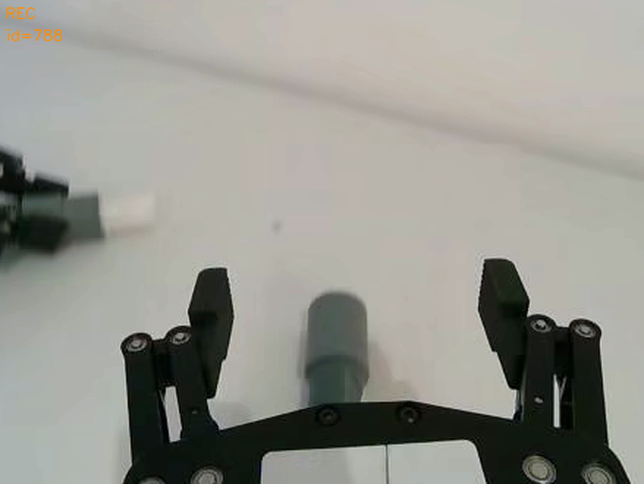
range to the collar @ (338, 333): 23.7 cm.
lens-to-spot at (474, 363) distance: 26.9 cm.
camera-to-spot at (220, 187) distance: 34.1 cm.
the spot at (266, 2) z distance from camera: 37.7 cm.
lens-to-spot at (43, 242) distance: 28.9 cm.
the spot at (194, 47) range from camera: 41.7 cm.
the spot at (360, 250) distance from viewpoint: 31.8 cm.
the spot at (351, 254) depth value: 31.5 cm.
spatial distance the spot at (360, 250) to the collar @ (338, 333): 8.8 cm.
